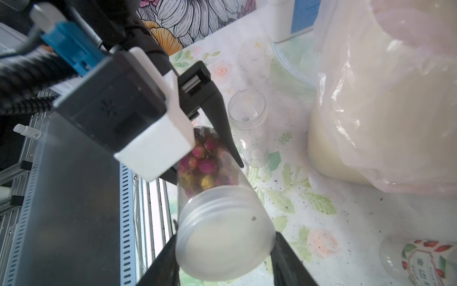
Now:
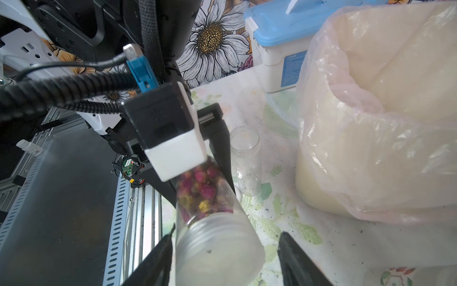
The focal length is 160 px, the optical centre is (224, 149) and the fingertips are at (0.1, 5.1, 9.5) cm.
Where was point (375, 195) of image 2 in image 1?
[420, 173]
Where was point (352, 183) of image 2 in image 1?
[391, 159]
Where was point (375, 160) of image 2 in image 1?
[442, 131]
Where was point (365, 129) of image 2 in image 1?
[433, 82]
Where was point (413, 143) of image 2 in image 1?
out of view
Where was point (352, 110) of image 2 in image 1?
[415, 53]
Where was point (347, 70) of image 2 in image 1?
out of view
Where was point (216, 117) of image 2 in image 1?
[202, 80]
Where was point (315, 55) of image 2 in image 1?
out of view
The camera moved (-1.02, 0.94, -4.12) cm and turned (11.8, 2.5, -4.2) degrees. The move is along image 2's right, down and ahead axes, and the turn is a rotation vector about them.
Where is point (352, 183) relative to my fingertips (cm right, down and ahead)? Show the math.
In image 1: (391, 159)
Lens distortion: small
Corrected for the turn = (391, 159) rotated by (-11.8, -2.5, 4.2) degrees = (381, 204)
Disparity in x = 381 - 352 = 29 px
Pixels from centre = 381 - 224 = 157 px
Depth = (focal length * move right - pixels from centre * move ahead) / disparity = (160 * (-1.02) - 157 * (-4.12)) / 29 = (-163.2 - (-646.84)) / 29 = 483.64 / 29 = 16.7 cm
Right of the camera ~ 13.4 cm
Down from the camera ~ 3.3 cm
From the fingertips = (right, down, depth) - fingertips = (13.4, 3.3, 16.7) - (0.1, 5.1, 9.5) = (13.3, -1.8, 7.2) cm
Is that point where the fingertips would close? no
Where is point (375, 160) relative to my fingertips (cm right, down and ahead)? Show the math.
In image 1: (442, 131)
Lens distortion: small
Corrected for the turn = (442, 131) rotated by (-11.8, -2.5, 4.2) degrees = (424, 179)
Disparity in x = 424 - 375 = 49 px
Pixels from centre = 424 - 224 = 200 px
Depth = (focal length * move right - pixels from centre * move ahead) / disparity = (160 * (-1.02) - 200 * (-4.12)) / 49 = (-163.2 - (-824)) / 49 = 660.8 / 49 = 13.5 cm
Right of the camera = (x - centre x) * depth / focal length = (375 - 224) * 13.5 / 160 = 12.7 cm
Down from the camera = (y - centre y) * depth / focal length = (160 - 149) * 13.5 / 160 = 0.9 cm
From the fingertips = (right, down, depth) - fingertips = (12.7, 0.9, 13.5) - (0.1, 5.1, 9.5) = (12.6, -4.2, 4.0) cm
Is that point where the fingertips would close? no
